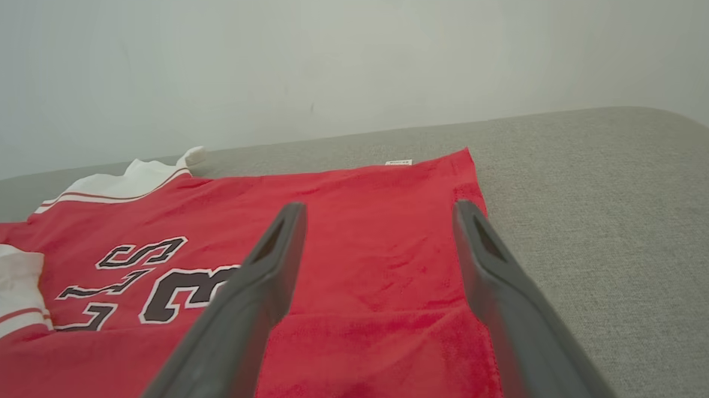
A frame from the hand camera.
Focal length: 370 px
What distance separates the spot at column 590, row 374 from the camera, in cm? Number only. 5.7
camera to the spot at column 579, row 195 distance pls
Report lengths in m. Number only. 0.264
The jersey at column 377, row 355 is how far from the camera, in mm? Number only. 175
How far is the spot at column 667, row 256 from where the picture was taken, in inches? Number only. 7.9
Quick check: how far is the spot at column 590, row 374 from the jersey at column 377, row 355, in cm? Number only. 12.9
